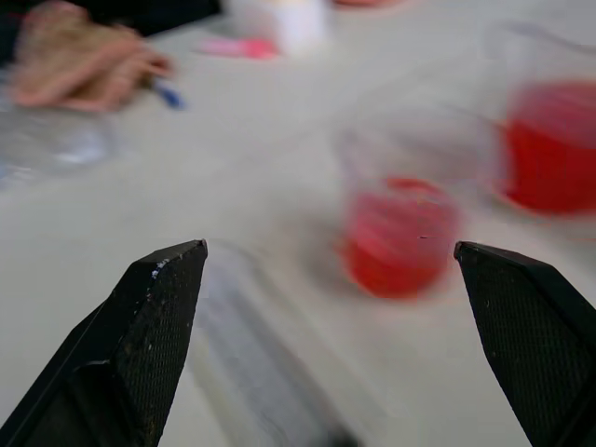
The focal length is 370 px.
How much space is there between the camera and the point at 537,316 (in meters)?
0.07

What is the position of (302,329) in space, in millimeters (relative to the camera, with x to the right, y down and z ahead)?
(3, 60, 209)

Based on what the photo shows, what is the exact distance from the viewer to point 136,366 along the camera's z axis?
2.43 inches

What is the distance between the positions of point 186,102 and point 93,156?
12.7cm

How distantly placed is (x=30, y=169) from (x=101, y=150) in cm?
6.7

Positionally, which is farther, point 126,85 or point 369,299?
point 126,85

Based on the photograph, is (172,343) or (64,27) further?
(64,27)

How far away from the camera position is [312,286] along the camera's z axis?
22.9 centimetres

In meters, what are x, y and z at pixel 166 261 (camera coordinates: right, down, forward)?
(-0.027, 0.008, 0.076)

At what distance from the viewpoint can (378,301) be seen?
21.3 centimetres

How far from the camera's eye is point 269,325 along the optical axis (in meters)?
0.21

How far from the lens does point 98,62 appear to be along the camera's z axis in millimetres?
434

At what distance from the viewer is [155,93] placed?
1.513 ft

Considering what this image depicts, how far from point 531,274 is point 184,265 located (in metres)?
0.07

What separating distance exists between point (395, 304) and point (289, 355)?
6.6 cm

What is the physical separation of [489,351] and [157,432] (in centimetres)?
7.5

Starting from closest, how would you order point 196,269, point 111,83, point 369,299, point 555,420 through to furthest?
point 555,420, point 196,269, point 369,299, point 111,83

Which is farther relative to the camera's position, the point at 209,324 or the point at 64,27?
the point at 64,27

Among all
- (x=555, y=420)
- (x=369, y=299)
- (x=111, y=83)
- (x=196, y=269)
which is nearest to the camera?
(x=555, y=420)

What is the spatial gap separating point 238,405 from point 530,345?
0.490 feet

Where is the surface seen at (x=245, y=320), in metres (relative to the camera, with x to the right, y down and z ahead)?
(-0.031, 0.058, 0.218)

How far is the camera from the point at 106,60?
0.44 m

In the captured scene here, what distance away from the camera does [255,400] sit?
18.1 centimetres
